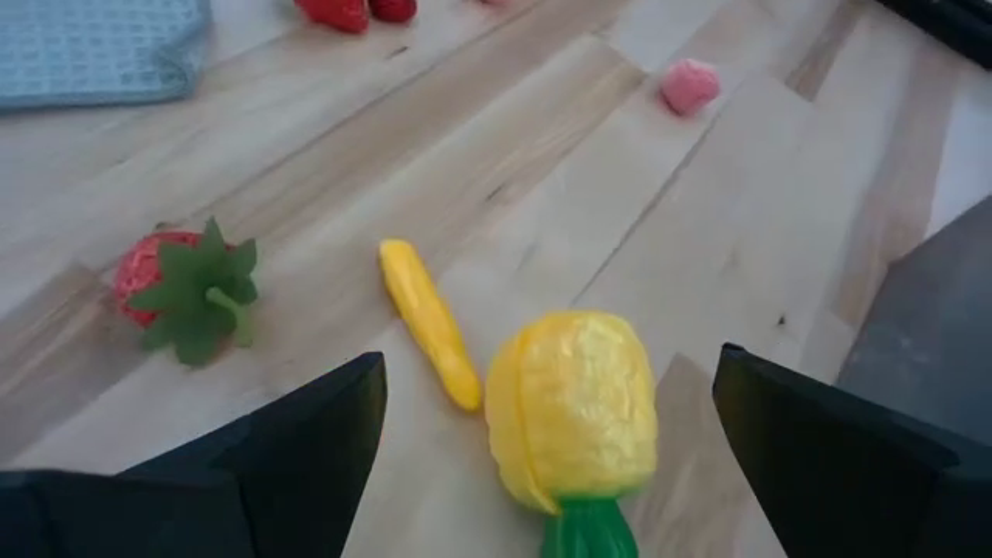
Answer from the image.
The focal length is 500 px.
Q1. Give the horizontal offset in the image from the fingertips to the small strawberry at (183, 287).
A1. Roughly 9.5 cm left.

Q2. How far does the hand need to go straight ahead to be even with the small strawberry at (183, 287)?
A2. 2.8 cm along the approach axis.

